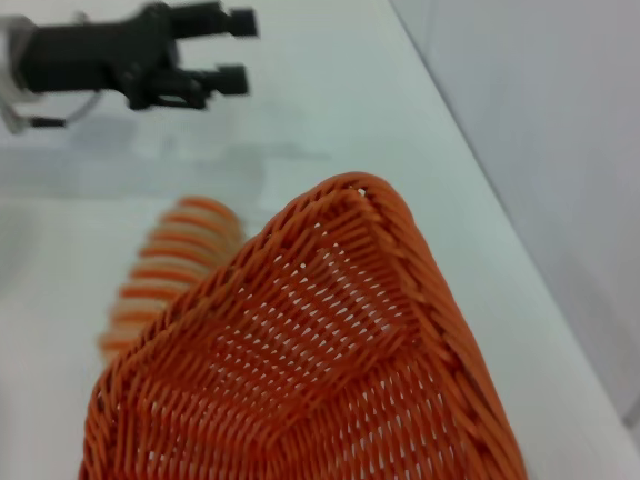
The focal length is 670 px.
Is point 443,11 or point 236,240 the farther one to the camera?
point 443,11

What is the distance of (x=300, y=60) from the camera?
65.4 centimetres

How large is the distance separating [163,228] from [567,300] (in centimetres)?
27.0

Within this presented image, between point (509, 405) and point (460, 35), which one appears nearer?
point (509, 405)

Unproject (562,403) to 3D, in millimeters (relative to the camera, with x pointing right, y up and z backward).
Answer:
(149, -100, -412)

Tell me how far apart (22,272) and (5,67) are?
13.9cm

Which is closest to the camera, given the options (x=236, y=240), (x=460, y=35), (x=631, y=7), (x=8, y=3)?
(x=631, y=7)

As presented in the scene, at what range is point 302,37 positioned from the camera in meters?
0.682

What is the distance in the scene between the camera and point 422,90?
62.6 centimetres

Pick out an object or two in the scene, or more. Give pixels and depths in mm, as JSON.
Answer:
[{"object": "basket", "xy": [310, 386], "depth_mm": 369}]

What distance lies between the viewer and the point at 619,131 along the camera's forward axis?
0.359 m

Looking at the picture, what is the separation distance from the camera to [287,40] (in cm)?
67.6

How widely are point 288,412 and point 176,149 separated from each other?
0.275 meters

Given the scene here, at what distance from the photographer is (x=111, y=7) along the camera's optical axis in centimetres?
72.2

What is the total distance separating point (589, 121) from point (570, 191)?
4.9 centimetres

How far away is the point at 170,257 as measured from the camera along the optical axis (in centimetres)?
43.0

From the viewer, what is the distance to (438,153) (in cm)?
56.5

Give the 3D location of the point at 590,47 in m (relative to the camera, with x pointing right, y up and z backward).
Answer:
(0.152, 0.108, -0.376)
